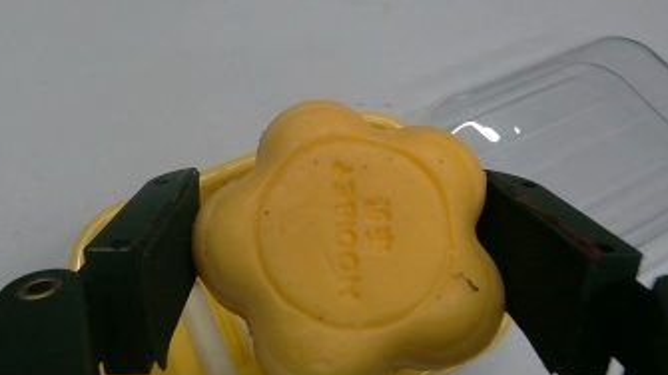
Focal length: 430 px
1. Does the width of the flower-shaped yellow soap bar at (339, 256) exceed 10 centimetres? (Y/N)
N.
